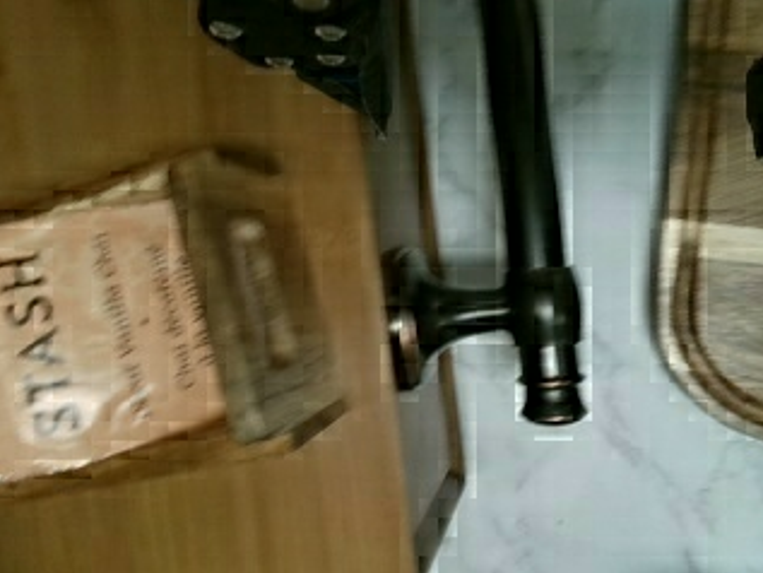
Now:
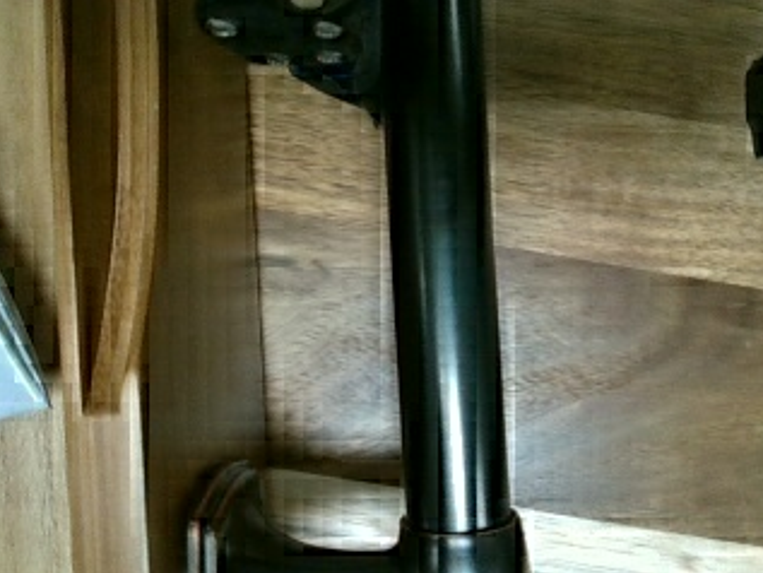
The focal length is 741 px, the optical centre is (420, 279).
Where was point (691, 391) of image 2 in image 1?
out of view
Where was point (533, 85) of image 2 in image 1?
out of view
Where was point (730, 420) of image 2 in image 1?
out of view
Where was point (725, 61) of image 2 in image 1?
out of view
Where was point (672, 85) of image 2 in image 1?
out of view
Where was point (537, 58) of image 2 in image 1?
out of view
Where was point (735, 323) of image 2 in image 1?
out of view
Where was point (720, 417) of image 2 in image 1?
out of view
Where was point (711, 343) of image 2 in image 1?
out of view
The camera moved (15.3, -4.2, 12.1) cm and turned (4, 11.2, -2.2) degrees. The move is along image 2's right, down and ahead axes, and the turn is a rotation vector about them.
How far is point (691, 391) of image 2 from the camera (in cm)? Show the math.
In image 1: out of view, so can't triangulate
Depth by eye ~ 21.4 cm
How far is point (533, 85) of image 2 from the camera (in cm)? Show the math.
In image 1: out of view, so can't triangulate
Depth by eye ~ 21.4 cm
